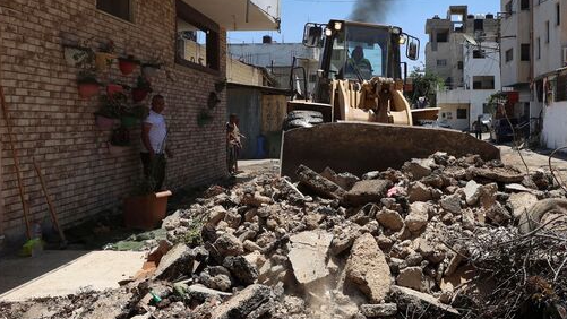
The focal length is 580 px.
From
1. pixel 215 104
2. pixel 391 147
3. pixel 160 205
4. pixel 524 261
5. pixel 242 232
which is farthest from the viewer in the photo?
pixel 215 104

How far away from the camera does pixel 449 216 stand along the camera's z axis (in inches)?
202

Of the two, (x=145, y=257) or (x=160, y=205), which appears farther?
(x=160, y=205)

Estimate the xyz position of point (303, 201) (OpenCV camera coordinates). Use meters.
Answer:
(0.21, 0.42, 5.82)

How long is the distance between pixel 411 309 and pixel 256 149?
17.4 metres

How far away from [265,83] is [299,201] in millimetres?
21644

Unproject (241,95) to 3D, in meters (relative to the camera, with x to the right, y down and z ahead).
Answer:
(-1.38, -2.18, 20.07)

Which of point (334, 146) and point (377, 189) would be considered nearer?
point (377, 189)

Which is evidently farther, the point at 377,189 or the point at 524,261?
the point at 377,189

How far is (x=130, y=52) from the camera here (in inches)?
353

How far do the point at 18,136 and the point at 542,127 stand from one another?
2541 centimetres

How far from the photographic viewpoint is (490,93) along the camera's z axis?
43207 millimetres

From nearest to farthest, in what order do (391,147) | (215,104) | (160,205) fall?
(391,147)
(160,205)
(215,104)

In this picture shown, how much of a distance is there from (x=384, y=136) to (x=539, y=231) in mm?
2956

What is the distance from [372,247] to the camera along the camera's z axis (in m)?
4.54

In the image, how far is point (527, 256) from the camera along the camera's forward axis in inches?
153

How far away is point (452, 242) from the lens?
179 inches

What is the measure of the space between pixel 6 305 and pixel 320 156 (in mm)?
3548

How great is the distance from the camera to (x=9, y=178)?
620cm

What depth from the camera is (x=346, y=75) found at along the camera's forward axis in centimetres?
976

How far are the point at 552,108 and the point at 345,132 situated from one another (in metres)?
21.3

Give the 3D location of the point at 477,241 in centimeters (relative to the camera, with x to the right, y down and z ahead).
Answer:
(152, 65, 442)

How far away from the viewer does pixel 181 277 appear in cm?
474
